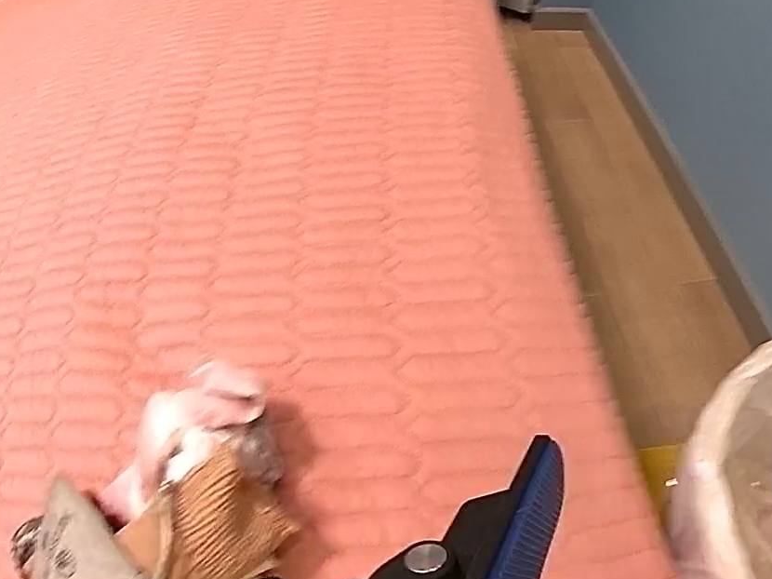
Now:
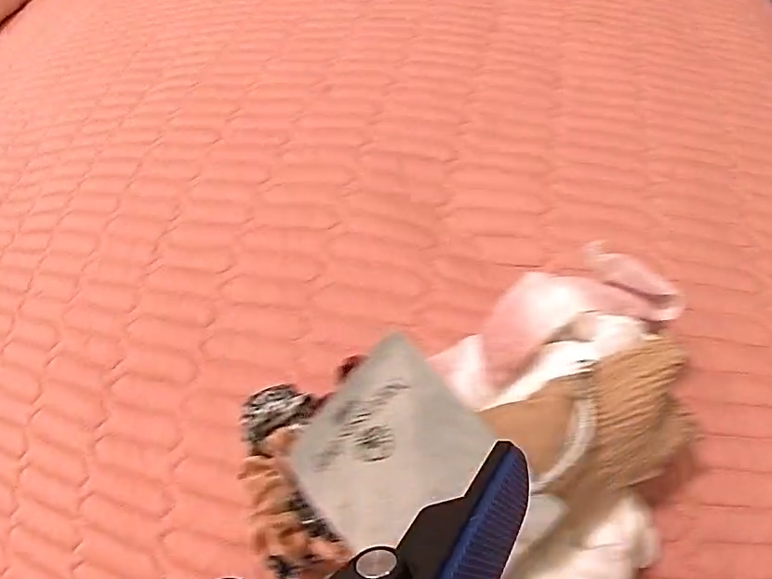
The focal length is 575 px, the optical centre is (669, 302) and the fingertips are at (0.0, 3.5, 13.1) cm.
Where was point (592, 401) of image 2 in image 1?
[171, 515]
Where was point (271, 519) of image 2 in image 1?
out of view
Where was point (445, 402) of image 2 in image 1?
[95, 525]
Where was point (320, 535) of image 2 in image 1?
out of view
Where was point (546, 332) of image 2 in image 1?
[159, 450]
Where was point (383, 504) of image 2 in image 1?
out of view
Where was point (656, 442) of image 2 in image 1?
[244, 541]
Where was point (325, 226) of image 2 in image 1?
[56, 367]
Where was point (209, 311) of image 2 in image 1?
out of view
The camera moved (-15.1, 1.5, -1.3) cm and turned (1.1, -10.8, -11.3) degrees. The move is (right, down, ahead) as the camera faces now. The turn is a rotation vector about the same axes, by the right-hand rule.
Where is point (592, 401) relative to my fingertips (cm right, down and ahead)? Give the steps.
Match in image 1: (171, 515)
Lens distortion: too large to triangulate
Depth by eye ≈ 20.2 cm
Right of the camera = (x - centre x) × depth / focal length = (592 - 669) × 20.2 / 575 = -2.7 cm
Down from the camera = (y - centre y) × depth / focal length = (401 - 302) × 20.2 / 575 = 3.5 cm
Offset = (right, down, depth) - fingertips = (-2.7, 3.5, 20.2) - (0.0, 3.5, 13.1) = (-2.7, 0.0, 7.1) cm
Would the fingertips close on that exact spot? no
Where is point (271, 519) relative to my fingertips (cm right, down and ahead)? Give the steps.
Match in image 1: out of view, so can't triangulate
Depth by eye ≈ 16.3 cm
Right of the camera ≈ -14.7 cm
Down from the camera ≈ 8.0 cm
Offset = (right, down, depth) - fingertips = (-14.7, 8.0, 16.3) - (0.0, 3.5, 13.1) = (-14.7, 4.5, 3.2) cm
Would the fingertips close on that exact spot? no
